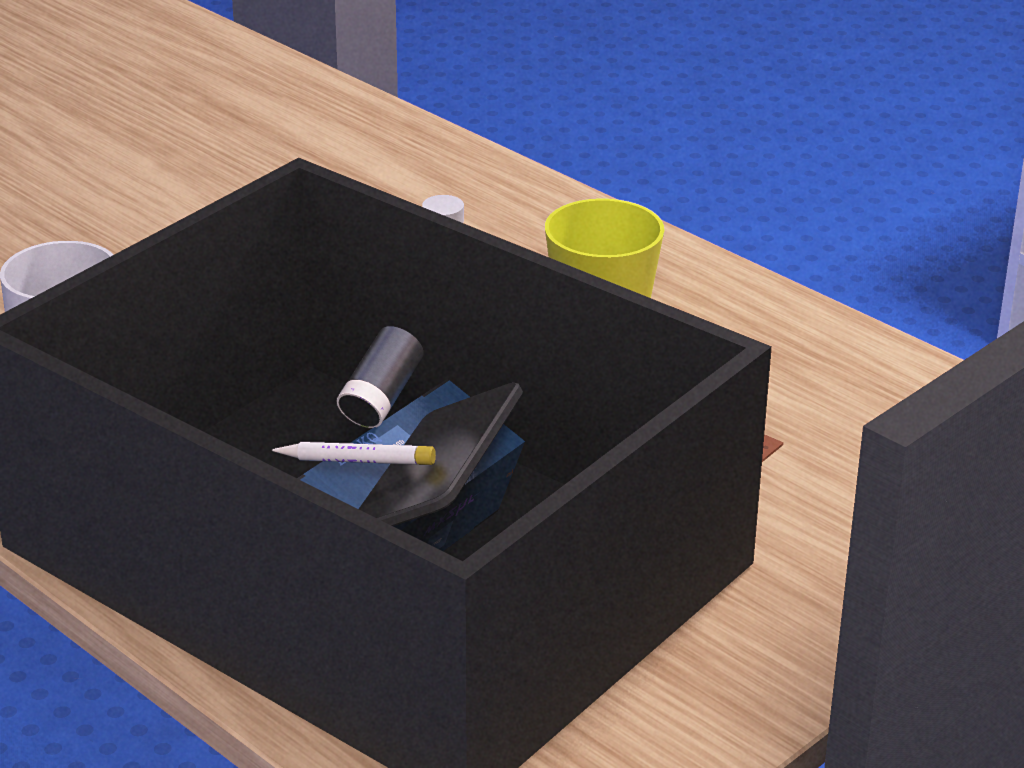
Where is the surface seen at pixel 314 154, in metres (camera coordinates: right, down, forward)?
(-0.174, -0.202, 1.980)

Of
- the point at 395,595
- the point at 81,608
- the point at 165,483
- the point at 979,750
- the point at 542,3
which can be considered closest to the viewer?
the point at 979,750

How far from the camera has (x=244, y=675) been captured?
138.1 centimetres

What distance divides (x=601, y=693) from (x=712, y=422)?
180mm

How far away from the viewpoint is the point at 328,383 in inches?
65.50

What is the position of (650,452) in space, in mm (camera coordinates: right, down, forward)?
(81, 40, 1319)

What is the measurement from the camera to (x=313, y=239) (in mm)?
1616

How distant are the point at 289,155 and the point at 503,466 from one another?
0.590m

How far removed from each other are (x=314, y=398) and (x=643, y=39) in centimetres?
215.3

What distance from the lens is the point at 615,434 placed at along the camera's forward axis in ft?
4.938

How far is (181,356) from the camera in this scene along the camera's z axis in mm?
1561

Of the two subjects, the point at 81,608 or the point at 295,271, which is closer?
the point at 81,608

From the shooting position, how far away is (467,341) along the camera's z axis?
155.9 centimetres

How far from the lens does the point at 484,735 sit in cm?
127.9

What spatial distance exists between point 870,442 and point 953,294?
221.3cm

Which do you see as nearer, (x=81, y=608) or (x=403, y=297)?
(x=81, y=608)

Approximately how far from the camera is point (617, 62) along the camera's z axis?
361.6 centimetres

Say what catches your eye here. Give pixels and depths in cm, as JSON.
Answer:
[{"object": "battery", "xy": [380, 377], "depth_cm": 144.8}]
